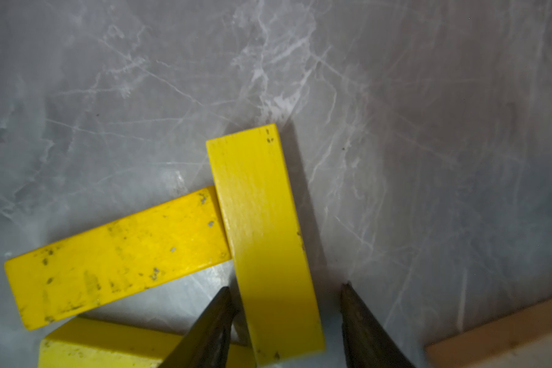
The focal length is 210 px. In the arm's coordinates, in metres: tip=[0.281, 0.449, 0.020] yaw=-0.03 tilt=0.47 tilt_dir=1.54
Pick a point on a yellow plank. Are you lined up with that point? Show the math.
Yellow plank: pixel (88, 343)
Going straight down, the gripper lands at: (288, 297)
Offset right in the picture ≈ -0.089 m
Offset up in the picture ≈ -0.017 m
Picture right, in the arm's axes = (cos(yaw), sin(yaw)) = (cos(-0.03), sin(-0.03)) = (1.000, -0.030)
Picture up, in the arm's axes = (-sin(yaw), cos(yaw)) = (0.030, 1.000)
Move = offset right × picture right + offset up × picture up = -0.089 × (1.000, -0.030) + (-0.017) × (0.030, 1.000) = (-0.090, -0.014) m
Target = tip + move = (0.281, 0.449) + (-0.090, -0.014) = (0.191, 0.435) m
Length of the move = √((-0.090)² + (-0.014)²) = 0.091 m
Lined up (within 0.02 m)? 0.091 ≥ 0.02, so no
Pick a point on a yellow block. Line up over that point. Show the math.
Yellow block: pixel (247, 161)
Going straight down, the gripper lands at: (288, 297)
Offset right in the picture ≈ -0.018 m
Offset up in the picture ≈ 0.057 m
Picture right, in the arm's axes = (cos(yaw), sin(yaw)) = (cos(-0.03), sin(-0.03)) = (1.000, -0.030)
Picture up, in the arm's axes = (-sin(yaw), cos(yaw)) = (0.030, 1.000)
Move = offset right × picture right + offset up × picture up = -0.018 × (1.000, -0.030) + 0.057 × (0.030, 1.000) = (-0.016, 0.058) m
Target = tip + move = (0.281, 0.449) + (-0.016, 0.058) = (0.265, 0.507) m
Length of the move = √((-0.016)² + 0.058²) = 0.060 m
Lined up already (within 0.02 m)? 0.060 ≥ 0.02, so no
